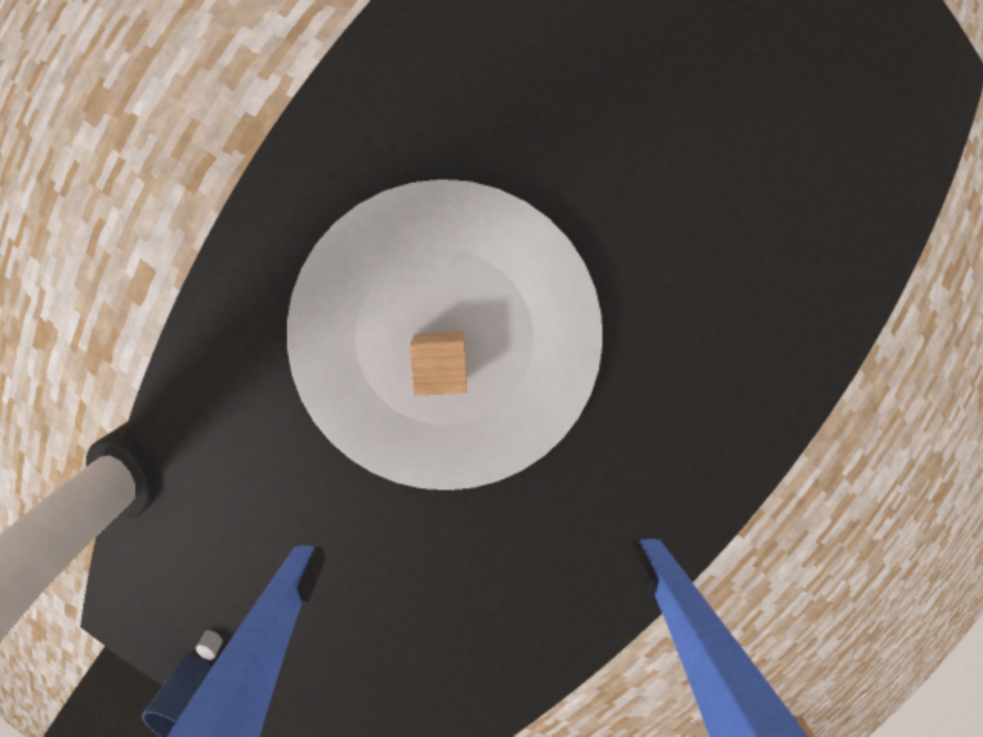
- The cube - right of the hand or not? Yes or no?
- No.
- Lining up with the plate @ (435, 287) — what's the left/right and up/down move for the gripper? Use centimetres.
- Left 2.9 centimetres and up 3.8 centimetres.
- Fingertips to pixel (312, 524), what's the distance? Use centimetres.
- 36.4 centimetres.
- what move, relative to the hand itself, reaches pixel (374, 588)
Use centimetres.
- Left 10.5 centimetres, down 26.1 centimetres and forward 27.3 centimetres.
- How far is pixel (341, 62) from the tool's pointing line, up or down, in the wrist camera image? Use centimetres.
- Up 23.0 centimetres.
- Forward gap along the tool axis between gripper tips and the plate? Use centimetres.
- 27.8 centimetres.
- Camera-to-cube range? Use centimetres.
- 35.2 centimetres.
